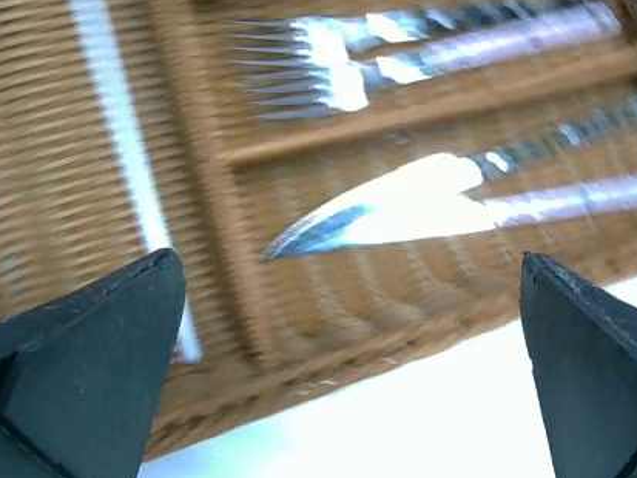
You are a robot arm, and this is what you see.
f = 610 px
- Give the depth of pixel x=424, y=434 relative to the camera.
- 32.5 centimetres
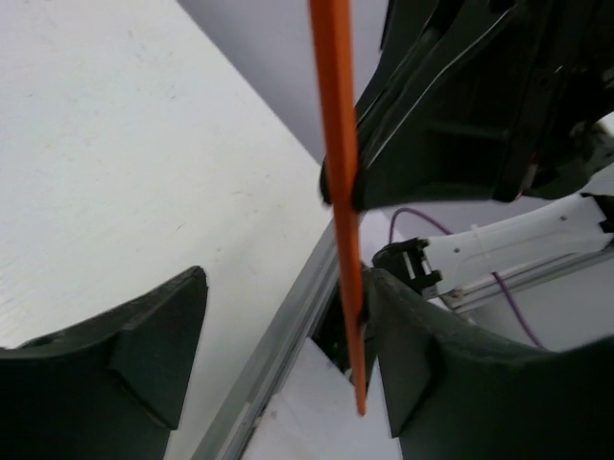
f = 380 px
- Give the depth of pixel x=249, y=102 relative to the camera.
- 65.6 centimetres
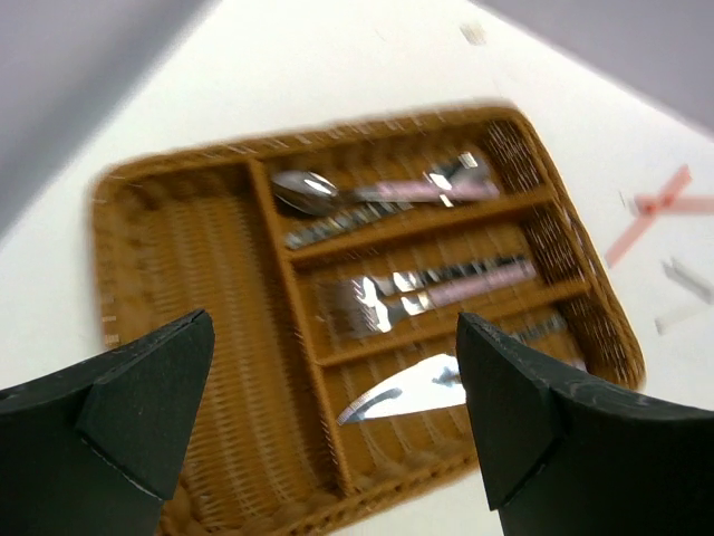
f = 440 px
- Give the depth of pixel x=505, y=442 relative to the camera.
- 10.1 centimetres
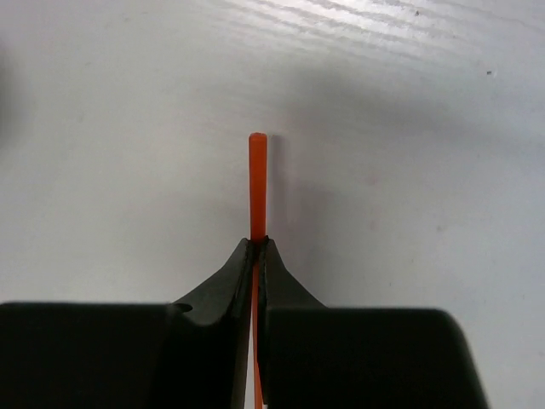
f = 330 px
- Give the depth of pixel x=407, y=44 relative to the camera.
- 12.8 centimetres
